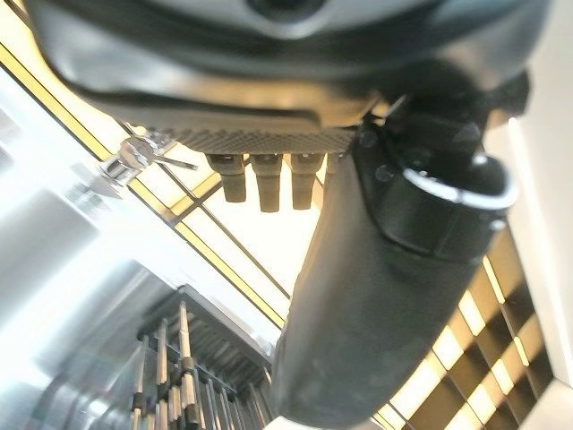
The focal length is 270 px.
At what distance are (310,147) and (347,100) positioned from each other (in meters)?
0.025

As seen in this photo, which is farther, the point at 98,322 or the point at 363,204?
the point at 98,322

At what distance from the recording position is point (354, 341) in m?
0.071

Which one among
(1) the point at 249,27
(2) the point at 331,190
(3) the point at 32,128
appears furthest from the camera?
(3) the point at 32,128

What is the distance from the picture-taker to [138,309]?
386mm

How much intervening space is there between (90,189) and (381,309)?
39.3 centimetres

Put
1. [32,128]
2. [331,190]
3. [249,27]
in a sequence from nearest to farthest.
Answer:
[249,27]
[331,190]
[32,128]

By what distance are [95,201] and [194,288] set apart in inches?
7.04

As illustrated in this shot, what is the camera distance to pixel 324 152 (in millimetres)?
82

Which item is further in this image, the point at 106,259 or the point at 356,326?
the point at 106,259

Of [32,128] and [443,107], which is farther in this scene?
[32,128]

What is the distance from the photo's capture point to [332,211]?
0.062m

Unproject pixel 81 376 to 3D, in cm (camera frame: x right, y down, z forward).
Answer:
(-30.7, 21.0, 38.2)

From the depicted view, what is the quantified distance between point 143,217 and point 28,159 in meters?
0.136

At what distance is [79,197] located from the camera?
12.93 inches

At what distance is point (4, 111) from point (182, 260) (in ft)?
0.864

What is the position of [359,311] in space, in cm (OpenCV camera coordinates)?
(1.4, 2.0, 6.6)

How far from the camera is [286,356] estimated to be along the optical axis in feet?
0.310

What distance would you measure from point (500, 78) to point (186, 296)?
427mm

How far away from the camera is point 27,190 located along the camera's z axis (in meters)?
0.305

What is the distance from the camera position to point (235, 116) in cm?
6.0

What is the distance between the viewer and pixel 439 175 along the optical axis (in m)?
0.049

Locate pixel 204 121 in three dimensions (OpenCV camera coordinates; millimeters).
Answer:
(-22, -24, 63)
